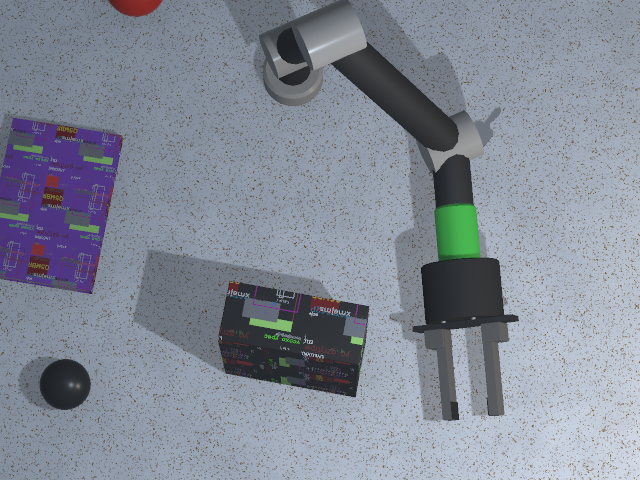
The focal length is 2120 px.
**Kindly provide the distance between the point at (224, 242) and the key at (485, 126). [feet] Answer in JSON.**
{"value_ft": 1.1}

**Tell me how far into the scene the ball at (65, 384) sits, measured from the camera. [feet] Answer in JSON.**
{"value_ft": 7.6}

**How far does the camera sit from the box at (293, 338) (feet)? Answer in JSON.**
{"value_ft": 7.2}

